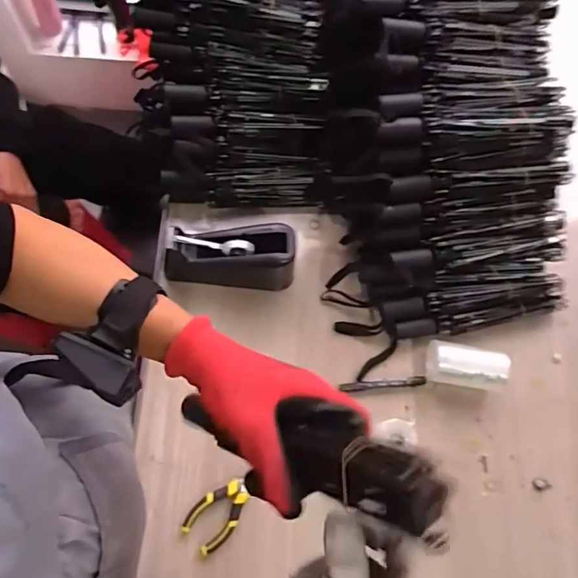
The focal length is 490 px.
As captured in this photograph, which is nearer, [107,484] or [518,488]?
[107,484]

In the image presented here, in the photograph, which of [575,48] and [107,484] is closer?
[107,484]

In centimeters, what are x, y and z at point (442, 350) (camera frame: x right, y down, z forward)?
(21.9, 8.7, 73.5)

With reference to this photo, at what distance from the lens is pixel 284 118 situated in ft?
2.497

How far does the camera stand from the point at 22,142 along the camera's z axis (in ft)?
2.397

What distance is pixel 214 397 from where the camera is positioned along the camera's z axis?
323 millimetres

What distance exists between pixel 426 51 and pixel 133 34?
100.3 cm

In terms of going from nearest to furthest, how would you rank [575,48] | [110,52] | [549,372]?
[549,372] → [575,48] → [110,52]

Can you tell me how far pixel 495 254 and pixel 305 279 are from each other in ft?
0.933

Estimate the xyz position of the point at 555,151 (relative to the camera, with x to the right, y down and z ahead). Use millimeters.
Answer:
(373, -195, 720)

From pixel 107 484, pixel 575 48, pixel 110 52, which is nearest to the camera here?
pixel 107 484

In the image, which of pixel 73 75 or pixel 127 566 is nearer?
pixel 127 566

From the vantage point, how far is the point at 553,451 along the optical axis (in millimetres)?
784

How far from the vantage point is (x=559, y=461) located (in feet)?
2.551

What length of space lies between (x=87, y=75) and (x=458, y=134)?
118.9 centimetres

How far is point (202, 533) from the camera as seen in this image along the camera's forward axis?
0.656m

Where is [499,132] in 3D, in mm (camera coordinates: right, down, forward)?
(283, -214, 685)

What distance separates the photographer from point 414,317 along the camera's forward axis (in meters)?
0.760

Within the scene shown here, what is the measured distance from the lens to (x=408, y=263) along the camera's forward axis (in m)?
0.705

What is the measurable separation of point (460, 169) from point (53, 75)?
1.274 meters

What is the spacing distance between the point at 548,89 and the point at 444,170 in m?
0.204

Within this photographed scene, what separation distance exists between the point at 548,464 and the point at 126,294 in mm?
704

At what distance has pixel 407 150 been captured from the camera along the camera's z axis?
67.4cm
